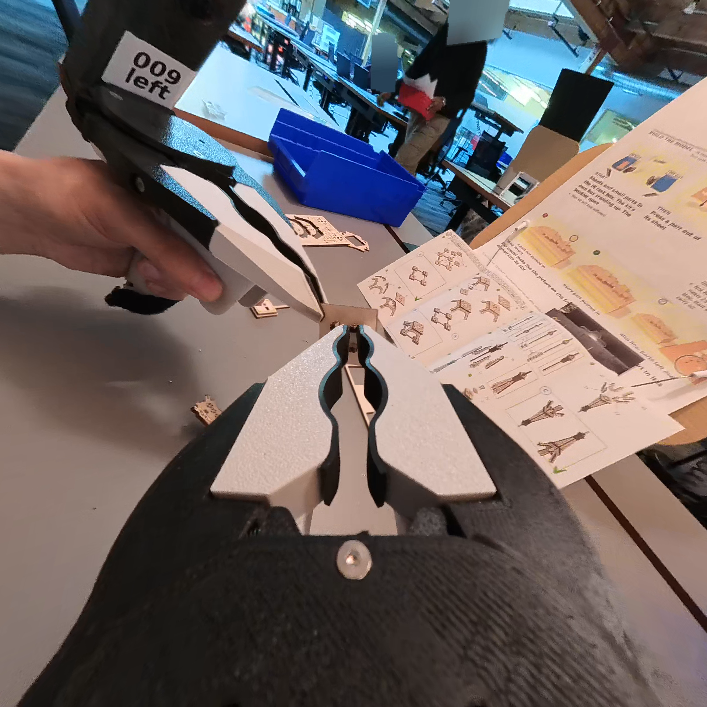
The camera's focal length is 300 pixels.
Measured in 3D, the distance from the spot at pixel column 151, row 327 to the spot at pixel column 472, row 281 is 37.4 centimeters.
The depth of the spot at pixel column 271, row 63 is 442.0 centimeters.
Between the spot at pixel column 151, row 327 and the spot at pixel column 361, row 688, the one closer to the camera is the spot at pixel column 361, row 688.
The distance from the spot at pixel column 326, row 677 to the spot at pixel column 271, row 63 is 630.3 centimeters.
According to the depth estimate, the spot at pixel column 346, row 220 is 62.4 centimeters from the camera.
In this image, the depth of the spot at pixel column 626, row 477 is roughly 40.8 centimeters.
